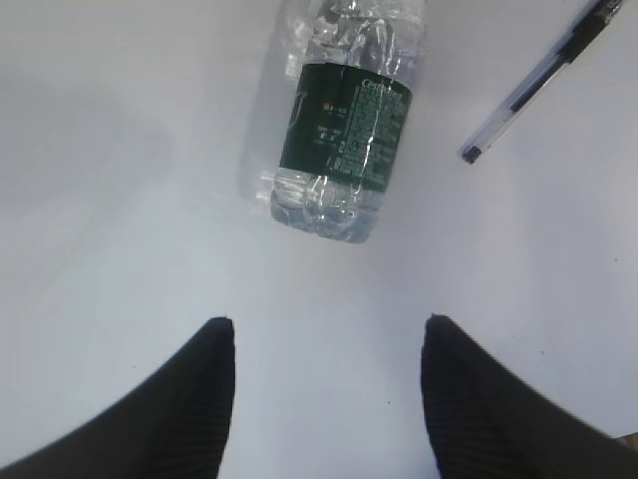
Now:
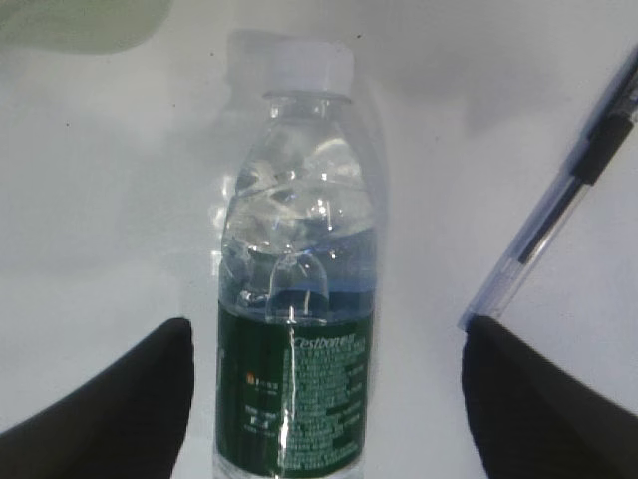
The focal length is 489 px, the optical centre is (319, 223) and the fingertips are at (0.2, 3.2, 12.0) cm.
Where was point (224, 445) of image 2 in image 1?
[290, 160]
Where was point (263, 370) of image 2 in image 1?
[337, 100]
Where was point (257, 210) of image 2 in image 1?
out of view
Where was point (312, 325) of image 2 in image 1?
[378, 74]
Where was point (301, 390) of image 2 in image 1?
[361, 117]
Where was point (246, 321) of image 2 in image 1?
[331, 65]
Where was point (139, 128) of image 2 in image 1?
out of view
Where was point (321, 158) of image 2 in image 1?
out of view
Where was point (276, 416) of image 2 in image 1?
[341, 132]
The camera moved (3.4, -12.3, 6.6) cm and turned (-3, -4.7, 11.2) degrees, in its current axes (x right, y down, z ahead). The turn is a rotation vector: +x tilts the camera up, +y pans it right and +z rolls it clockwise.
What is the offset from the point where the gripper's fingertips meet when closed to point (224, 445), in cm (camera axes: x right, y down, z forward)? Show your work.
Same point in image 1: (290, 160)
Lens distortion: small
Corrected for the turn = (290, 160) rotated by (3, 4.7, -11.2) degrees = (316, 137)
Parallax in y = 137 − 445 = -308 px
Pixels from centre = 137 − 223 = -86 px
Depth = (focal length × move down − pixels from centre × move ahead) / parallax = (489 × (-12.3) − (-86) × 6.6) / (-308) = (-6014.7 − (-567.6)) / (-308) = -5447.1 / (-308) = 17.7 cm
Right of the camera = (x − centre x) × depth / focal length = (224 − 319) × 17.7 / 489 = -3.4 cm
Down from the camera = (y − centre y) × depth / focal length = (445 − 223) × 17.7 / 489 = 8.0 cm
From the fingertips = (right, down, depth) − fingertips = (-3.4, 8.0, 17.7) − (0.2, 3.2, 12.0) = (-3.6, 4.8, 5.7) cm
Between the fingers? no
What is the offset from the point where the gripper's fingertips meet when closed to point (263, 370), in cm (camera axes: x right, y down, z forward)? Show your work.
Same point in image 1: (337, 100)
Lens distortion: small
Corrected for the turn = (337, 100) rotated by (3, 4.7, -11.2) degrees = (350, 67)
Parallax in y = 67 − 370 = -303 px
Pixels from centre = 67 − 223 = -156 px
Depth = (focal length × move down − pixels from centre × move ahead) / parallax = (489 × (-12.3) − (-156) × 6.6) / (-303) = (-6014.7 − (-1029.6)) / (-303) = -4985.1 / (-303) = 16.5 cm
Right of the camera = (x − centre x) × depth / focal length = (263 − 319) × 16.5 / 489 = -1.9 cm
Down from the camera = (y − centre y) × depth / focal length = (370 − 223) × 16.5 / 489 = 5.0 cm
From the fingertips = (right, down, depth) − fingertips = (-1.9, 5.0, 16.5) − (0.2, 3.2, 12.0) = (-2.1, 1.8, 4.5) cm
Between the fingers? no
